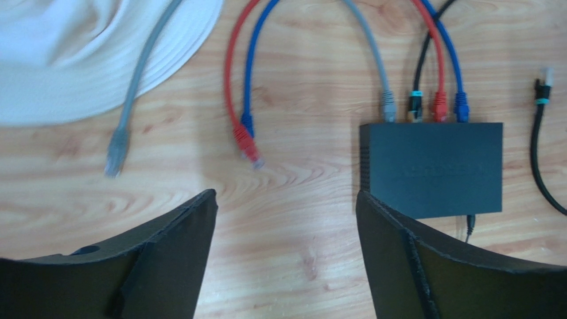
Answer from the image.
Question: What's the camera depth reading for the spot at column 218, row 117, in metres?
Answer: Roughly 0.278 metres

Question: How far does the camera sit from the pale hat seen at column 79, row 53, in metres?
Answer: Roughly 0.216 metres

Question: Is the spot at column 444, row 295 nearer the camera than the spot at column 199, row 269 is? Reply YES or NO.
Answer: YES

Question: What distance is there between the pale hat seen at column 79, row 53 and the spot at column 444, row 295, in metres?
Answer: Roughly 0.270 metres

